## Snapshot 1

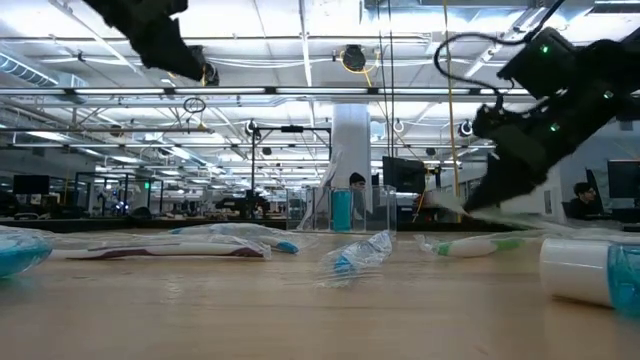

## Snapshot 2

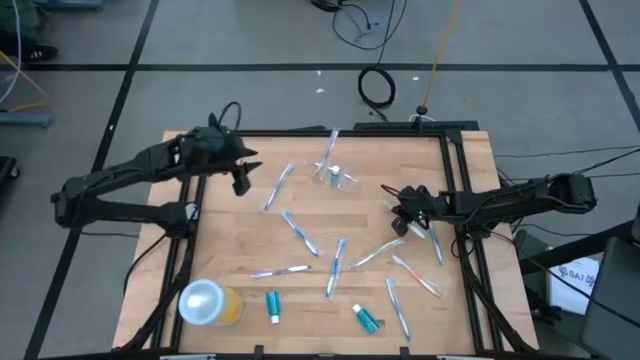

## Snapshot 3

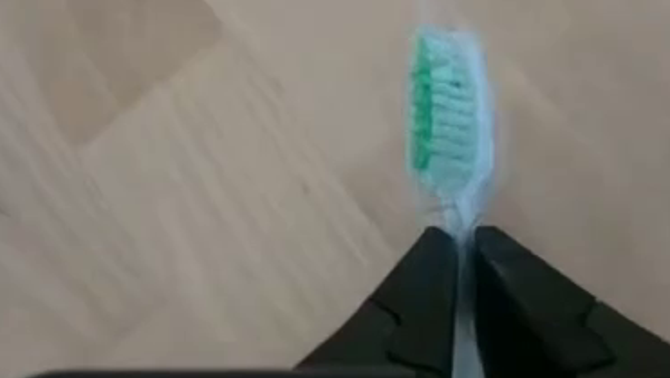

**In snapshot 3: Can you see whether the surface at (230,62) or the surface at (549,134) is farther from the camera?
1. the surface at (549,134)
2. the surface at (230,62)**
2.

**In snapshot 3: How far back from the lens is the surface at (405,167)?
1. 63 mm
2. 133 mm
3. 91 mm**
2.

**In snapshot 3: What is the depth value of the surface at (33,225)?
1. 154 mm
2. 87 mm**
1.

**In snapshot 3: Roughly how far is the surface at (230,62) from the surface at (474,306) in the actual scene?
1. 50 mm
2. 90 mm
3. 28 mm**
2.

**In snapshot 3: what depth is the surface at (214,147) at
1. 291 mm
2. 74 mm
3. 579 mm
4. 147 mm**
4.

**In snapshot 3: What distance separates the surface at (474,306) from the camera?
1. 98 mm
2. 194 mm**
1.

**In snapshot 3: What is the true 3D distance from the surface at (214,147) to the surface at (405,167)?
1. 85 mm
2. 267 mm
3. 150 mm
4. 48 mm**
4.

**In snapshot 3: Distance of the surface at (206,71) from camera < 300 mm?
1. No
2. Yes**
2.

